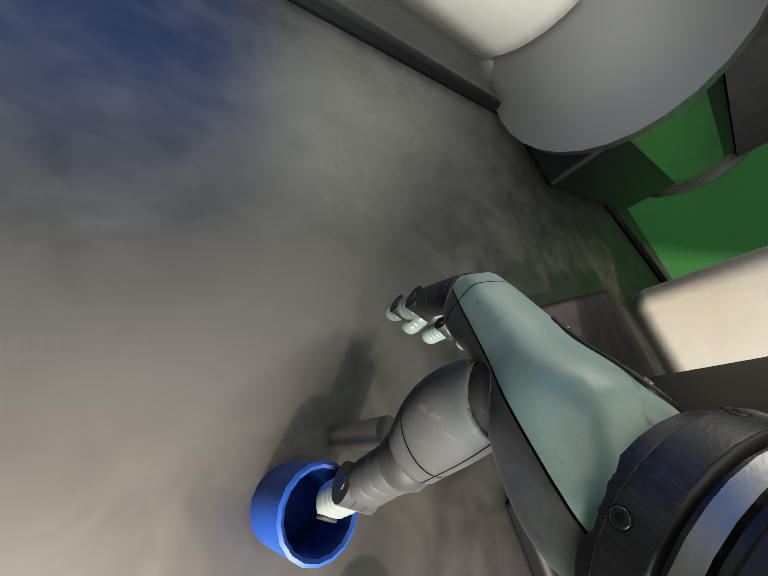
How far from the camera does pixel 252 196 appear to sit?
245 mm

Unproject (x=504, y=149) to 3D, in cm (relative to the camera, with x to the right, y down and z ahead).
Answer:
(25.7, -29.6, 66.0)

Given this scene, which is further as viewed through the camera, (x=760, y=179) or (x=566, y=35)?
(x=760, y=179)

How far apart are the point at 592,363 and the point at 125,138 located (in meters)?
0.286

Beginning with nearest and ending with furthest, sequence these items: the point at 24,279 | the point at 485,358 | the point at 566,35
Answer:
the point at 485,358, the point at 24,279, the point at 566,35

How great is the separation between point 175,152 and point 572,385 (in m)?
0.275

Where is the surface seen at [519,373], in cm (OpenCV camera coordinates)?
(3.5, 2.2, 8.1)

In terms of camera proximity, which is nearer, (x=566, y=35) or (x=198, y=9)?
(x=198, y=9)

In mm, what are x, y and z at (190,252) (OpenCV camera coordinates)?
(-125, -23, 200)

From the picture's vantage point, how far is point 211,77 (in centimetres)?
27.3

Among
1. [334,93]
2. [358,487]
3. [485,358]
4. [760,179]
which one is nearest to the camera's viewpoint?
[485,358]

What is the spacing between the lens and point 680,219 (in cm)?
173.5

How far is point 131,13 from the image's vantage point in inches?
9.97

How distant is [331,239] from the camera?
27.4 cm

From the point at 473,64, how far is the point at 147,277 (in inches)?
31.02

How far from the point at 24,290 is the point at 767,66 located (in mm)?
963

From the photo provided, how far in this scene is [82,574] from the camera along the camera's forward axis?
0.124m

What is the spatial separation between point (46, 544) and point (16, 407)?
0.185 ft

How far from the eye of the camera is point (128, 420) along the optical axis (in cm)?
15.0

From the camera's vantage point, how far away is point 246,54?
0.313m

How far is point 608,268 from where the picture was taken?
729 millimetres

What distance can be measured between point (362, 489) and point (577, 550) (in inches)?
3.27
